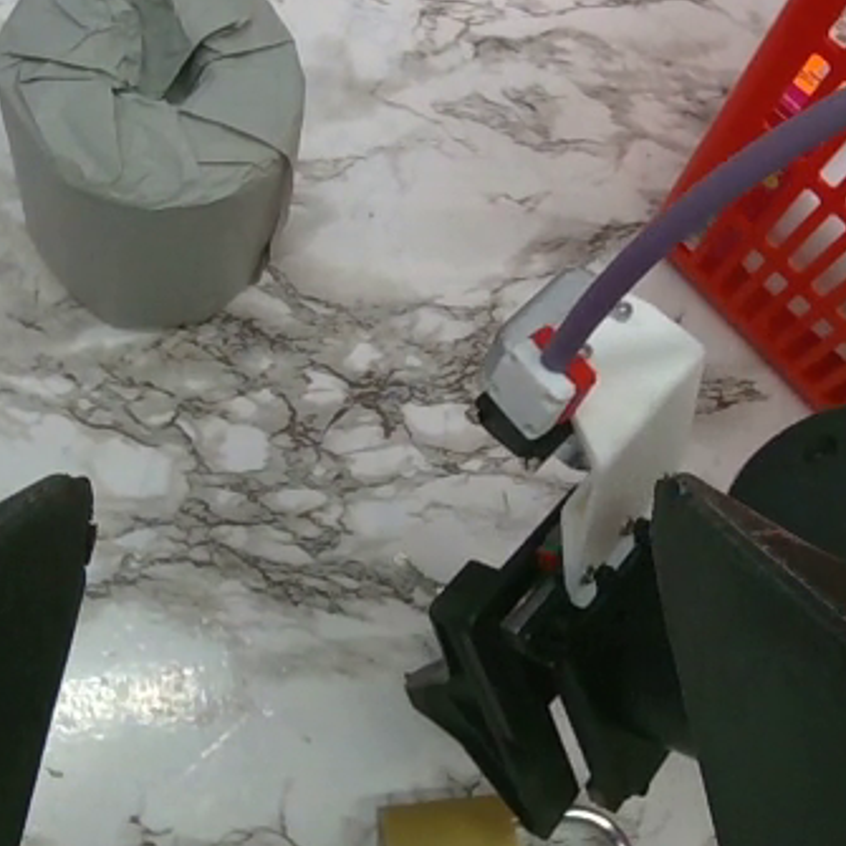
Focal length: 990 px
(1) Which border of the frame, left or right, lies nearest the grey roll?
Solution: left
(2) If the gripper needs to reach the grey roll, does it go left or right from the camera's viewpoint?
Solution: left
